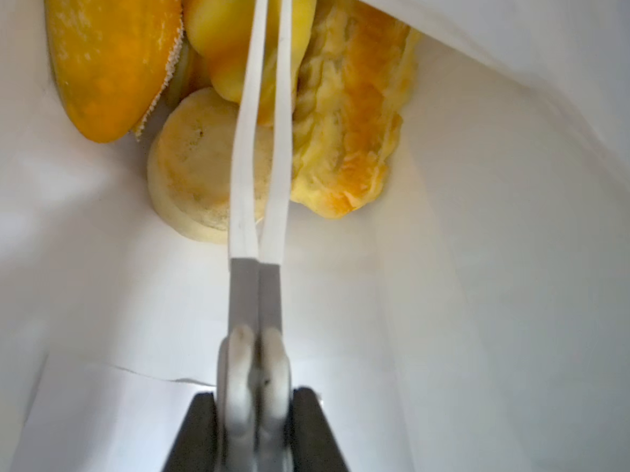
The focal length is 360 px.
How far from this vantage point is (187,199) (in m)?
0.179

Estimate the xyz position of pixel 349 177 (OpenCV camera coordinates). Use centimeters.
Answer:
(1.7, -3.1, 20.4)

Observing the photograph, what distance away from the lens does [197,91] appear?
0.587 ft

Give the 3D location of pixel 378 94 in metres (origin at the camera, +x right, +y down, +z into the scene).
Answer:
(0.032, -0.072, 0.200)

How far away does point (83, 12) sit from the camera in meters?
0.132

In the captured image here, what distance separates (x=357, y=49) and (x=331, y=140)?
0.046 meters

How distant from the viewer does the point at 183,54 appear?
17.8cm

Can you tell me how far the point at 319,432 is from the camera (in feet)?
0.267

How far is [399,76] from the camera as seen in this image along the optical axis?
20.4 cm

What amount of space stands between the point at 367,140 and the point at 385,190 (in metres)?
0.048

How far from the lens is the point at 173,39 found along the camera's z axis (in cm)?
15.5

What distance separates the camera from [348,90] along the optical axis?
0.196 meters

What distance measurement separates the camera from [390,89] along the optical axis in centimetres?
20.2

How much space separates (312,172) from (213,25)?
85 mm

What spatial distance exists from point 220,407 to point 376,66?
175 millimetres

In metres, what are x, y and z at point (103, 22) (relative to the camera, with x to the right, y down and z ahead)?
(-0.090, -0.086, 0.135)
